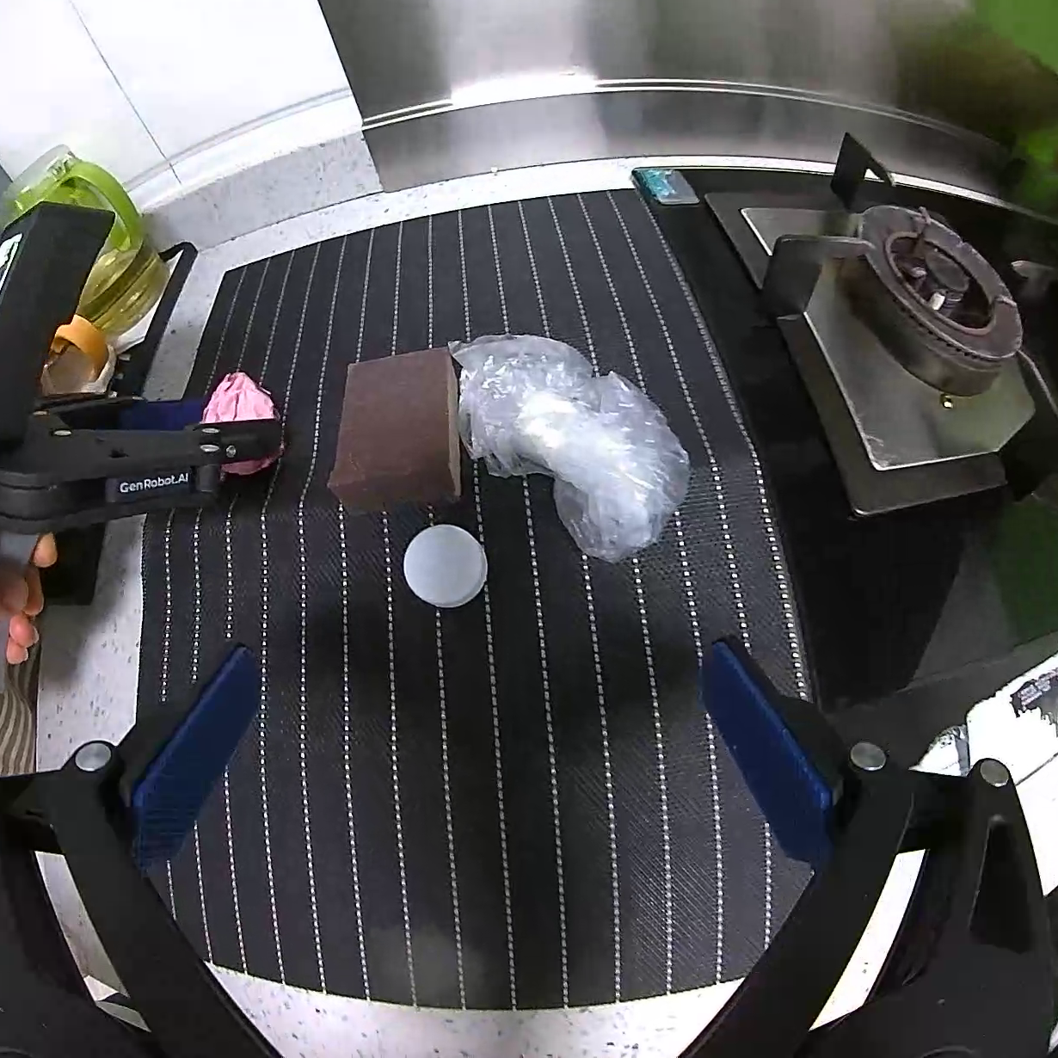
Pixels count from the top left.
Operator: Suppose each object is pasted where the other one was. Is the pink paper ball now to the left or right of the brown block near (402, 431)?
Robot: right
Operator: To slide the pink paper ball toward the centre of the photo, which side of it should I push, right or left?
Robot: left
